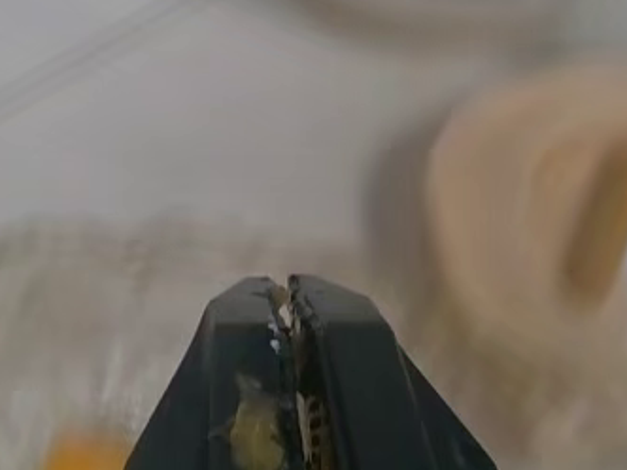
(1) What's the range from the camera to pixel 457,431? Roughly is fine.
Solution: 7 centimetres
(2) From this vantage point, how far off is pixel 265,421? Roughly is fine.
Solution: 7 centimetres
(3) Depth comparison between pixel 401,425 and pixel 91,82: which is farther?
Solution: pixel 91,82
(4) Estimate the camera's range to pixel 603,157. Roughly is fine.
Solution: 26 centimetres
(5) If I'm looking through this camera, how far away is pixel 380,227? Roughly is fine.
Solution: 25 centimetres
